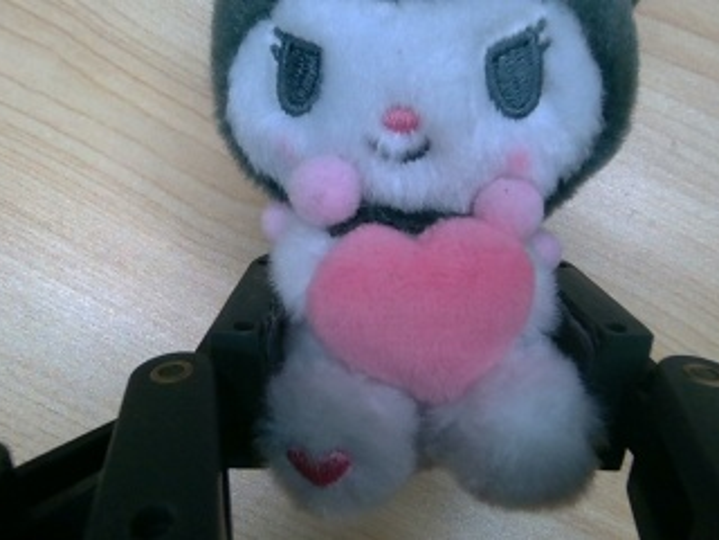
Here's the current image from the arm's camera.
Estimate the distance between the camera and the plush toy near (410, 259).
2.2 inches.
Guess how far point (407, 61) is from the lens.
2.2 inches.
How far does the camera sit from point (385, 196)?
2.4 inches.
